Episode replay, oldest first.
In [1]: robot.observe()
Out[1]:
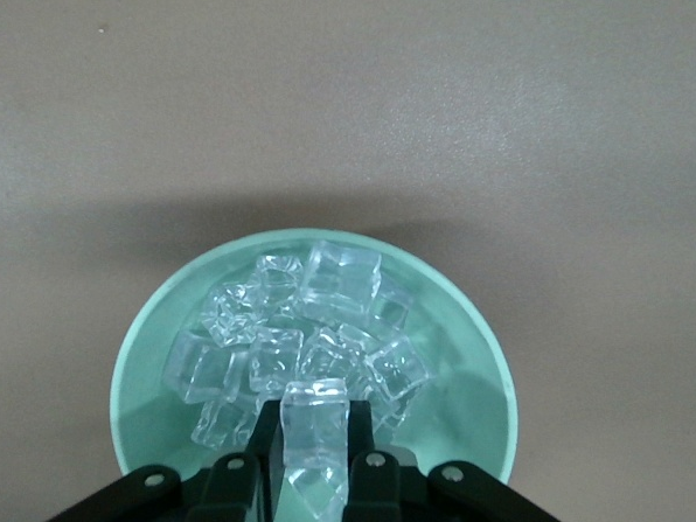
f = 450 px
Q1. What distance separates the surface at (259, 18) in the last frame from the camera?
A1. 175 millimeters

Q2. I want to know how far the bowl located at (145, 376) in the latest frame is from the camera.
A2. 159 millimeters

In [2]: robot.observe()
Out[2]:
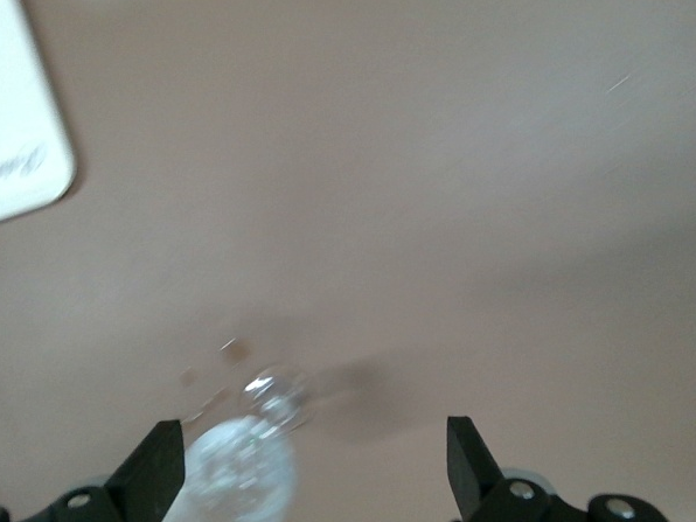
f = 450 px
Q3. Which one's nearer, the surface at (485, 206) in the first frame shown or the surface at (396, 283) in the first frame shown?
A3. the surface at (396, 283) in the first frame shown

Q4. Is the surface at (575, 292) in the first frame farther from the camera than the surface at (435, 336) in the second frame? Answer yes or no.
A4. no

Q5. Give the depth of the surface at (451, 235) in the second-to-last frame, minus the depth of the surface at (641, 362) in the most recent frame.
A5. -238 millimeters

